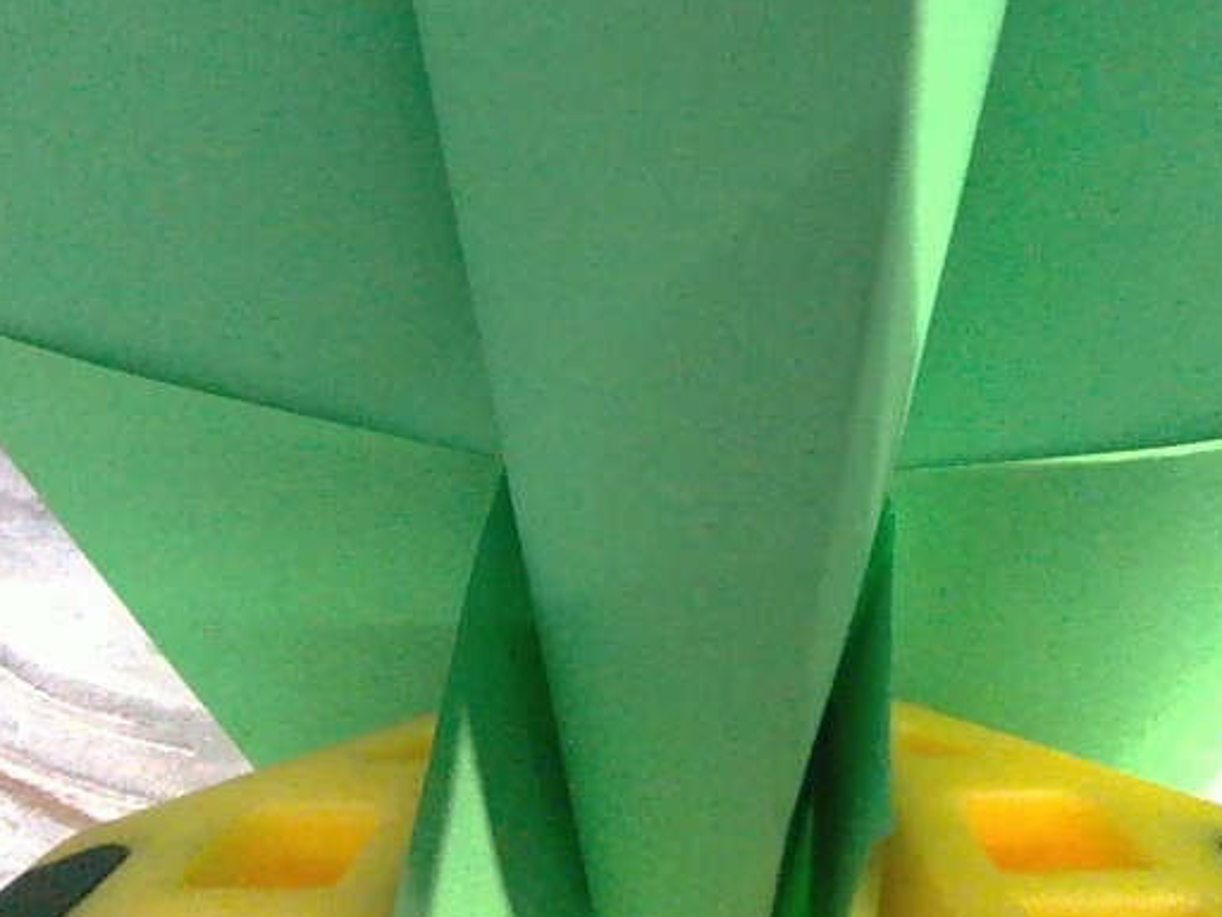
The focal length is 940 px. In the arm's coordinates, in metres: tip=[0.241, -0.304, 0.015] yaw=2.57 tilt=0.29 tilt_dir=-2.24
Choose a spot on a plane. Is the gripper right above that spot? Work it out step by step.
Plane: at (690, 278)
Where the gripper would land: (666, 750)
Error right in the picture ≈ 0.000 m
Error up in the picture ≈ 0.048 m
Picture right, in the arm's axes = (cos(yaw), sin(yaw)) = (cos(2.57), sin(2.57)) = (-0.841, 0.541)
Picture up, in the arm's axes = (-sin(yaw), cos(yaw)) = (-0.541, -0.841)
Move = error right × picture right + error up × picture up = 0.000 × (-0.841, 0.541) + 0.048 × (-0.541, -0.841) = (-0.026, -0.040) m
New position = tip + move = (0.241, -0.304) + (-0.026, -0.040) = (0.215, -0.344) m
Length of the move = √((-0.026)² + (-0.040)²) = 0.048 m
Lined up (within 0.02 m)? 0.048 ≥ 0.02, so no
